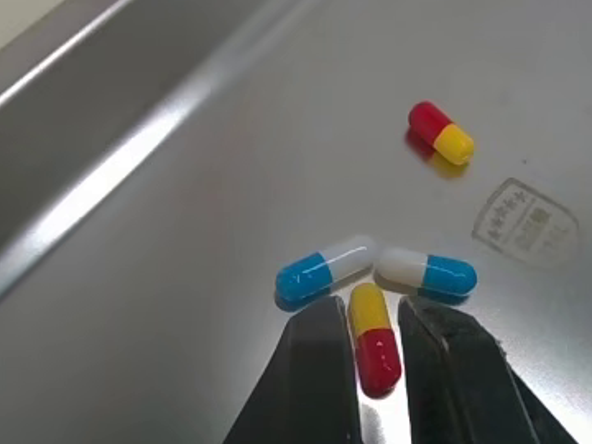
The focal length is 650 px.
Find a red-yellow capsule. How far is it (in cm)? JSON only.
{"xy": [379, 367], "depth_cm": 12.2}
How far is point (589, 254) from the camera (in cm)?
14.2
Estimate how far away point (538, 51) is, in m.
0.17
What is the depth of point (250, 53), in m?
0.17
